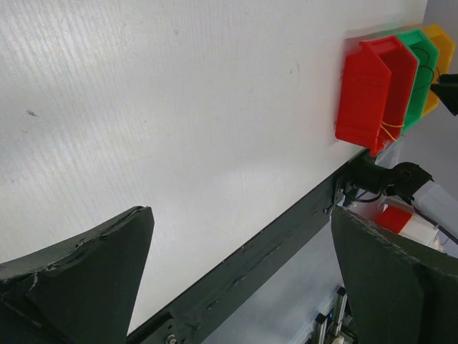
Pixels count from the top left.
Please find the distance between the red bin at (379, 71) and the gripper's fingertips.

The distance from the fingertips to the red bin at (379, 71) is 0.43 m.

